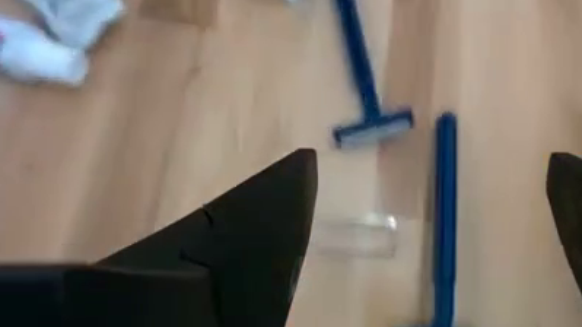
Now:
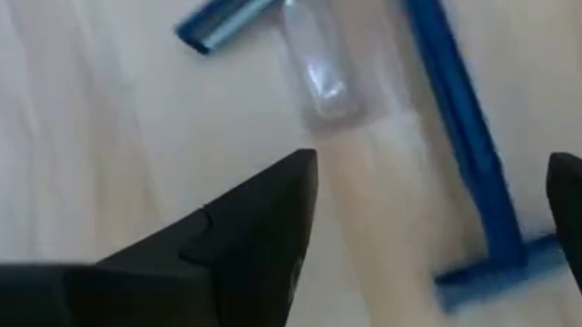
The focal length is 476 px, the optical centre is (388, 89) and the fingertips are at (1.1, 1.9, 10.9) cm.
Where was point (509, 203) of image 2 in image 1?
[452, 303]
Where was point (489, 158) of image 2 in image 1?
[453, 269]
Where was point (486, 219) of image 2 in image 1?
[437, 305]
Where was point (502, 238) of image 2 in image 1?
[442, 319]
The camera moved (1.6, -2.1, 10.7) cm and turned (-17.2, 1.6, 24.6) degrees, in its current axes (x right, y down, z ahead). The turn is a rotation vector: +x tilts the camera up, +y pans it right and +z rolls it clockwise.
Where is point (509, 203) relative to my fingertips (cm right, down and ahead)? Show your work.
In image 1: (452, 303)
Lens distortion: small
With the camera's turn undone = (452, 303) rotated by (17.2, -1.6, -24.6) degrees = (483, 112)
Disparity in y = 112 - 203 = -91 px
Pixels from centre = 112 - 89 = 23 px
Depth = (focal length * move down - pixels from centre * move ahead) / disparity = (476 * (-2.1) - 23 * 10.7) / (-91) = (-999.6 - 246.1) / (-91) = -1245.7 / (-91) = 13.7 cm
Right of the camera = (x - centre x) * depth / focal length = (509 - 388) * 13.7 / 476 = 3.5 cm
Down from the camera = (y - centre y) * depth / focal length = (203 - 89) * 13.7 / 476 = 3.3 cm
From the fingertips = (right, down, depth) - fingertips = (3.5, 3.3, 13.7) - (1.1, 1.9, 10.9) = (2.4, 1.4, 2.8) cm
Between the fingers? no
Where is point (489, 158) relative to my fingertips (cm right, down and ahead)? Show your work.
In image 1: (453, 269)
Lens distortion: small
With the camera's turn undone = (453, 269) rotated by (17.2, -1.6, -24.6) degrees = (472, 85)
Disparity in y = 85 - 158 = -73 px
Pixels from centre = 85 - 89 = -4 px
Depth = (focal length * move down - pixels from centre * move ahead) / disparity = (476 * (-2.1) - (-4) * 10.7) / (-73) = (-999.6 - (-42.8)) / (-73) = -956.8 / (-73) = 13.1 cm
Right of the camera = (x - centre x) * depth / focal length = (489 - 388) * 13.1 / 476 = 2.8 cm
Down from the camera = (y - centre y) * depth / focal length = (158 - 89) * 13.1 / 476 = 1.9 cm
From the fingertips = (right, down, depth) - fingertips = (2.8, 1.9, 13.1) - (1.1, 1.9, 10.9) = (1.7, 0.0, 2.2) cm
Between the fingers? no
